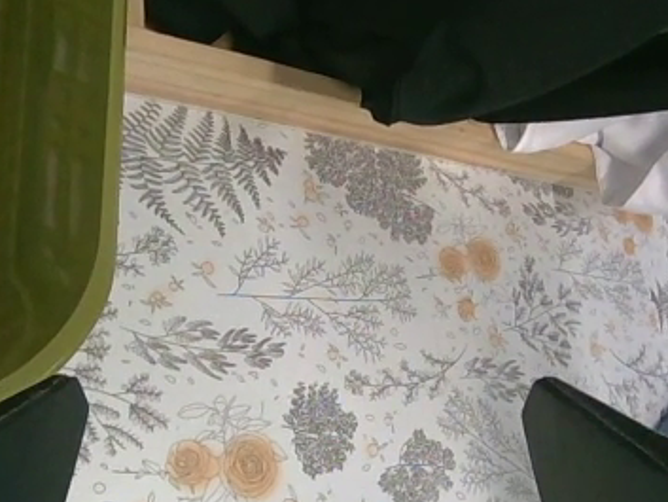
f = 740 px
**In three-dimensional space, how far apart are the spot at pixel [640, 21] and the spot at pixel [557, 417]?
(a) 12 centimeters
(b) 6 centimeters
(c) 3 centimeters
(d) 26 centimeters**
d

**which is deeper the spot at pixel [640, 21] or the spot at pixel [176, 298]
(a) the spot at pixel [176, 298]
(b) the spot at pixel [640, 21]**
a

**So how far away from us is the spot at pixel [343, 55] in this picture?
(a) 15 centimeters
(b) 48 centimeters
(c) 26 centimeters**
b

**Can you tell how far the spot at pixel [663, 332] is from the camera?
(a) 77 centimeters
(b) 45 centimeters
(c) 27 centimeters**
a

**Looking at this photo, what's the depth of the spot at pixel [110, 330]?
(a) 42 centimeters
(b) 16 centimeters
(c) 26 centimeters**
a

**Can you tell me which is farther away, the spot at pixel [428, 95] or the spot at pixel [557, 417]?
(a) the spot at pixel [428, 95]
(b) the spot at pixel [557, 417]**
a

